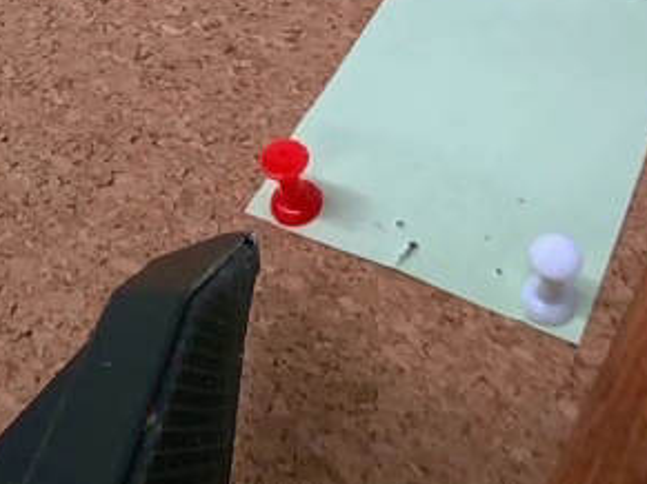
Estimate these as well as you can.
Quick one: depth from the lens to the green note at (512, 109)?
5.3 inches
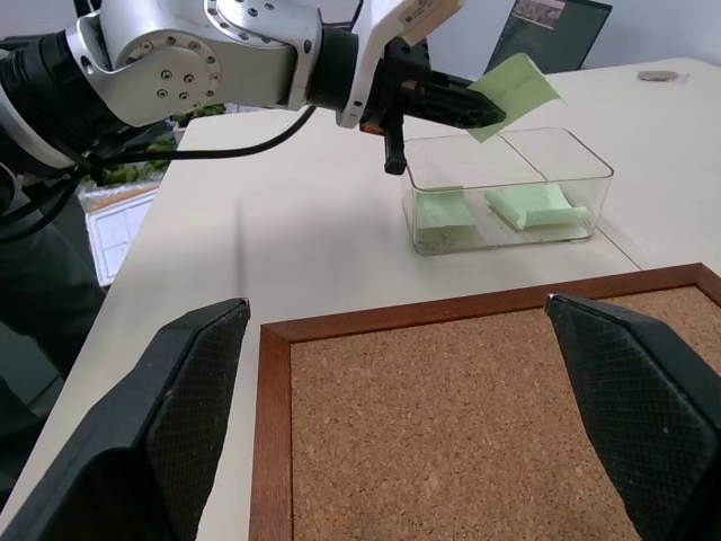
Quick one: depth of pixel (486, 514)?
7.2 inches
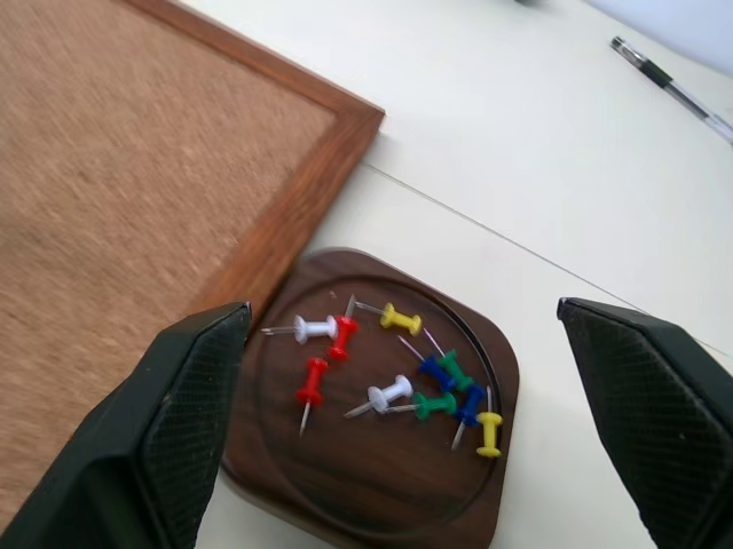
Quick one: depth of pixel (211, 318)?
3.4 inches
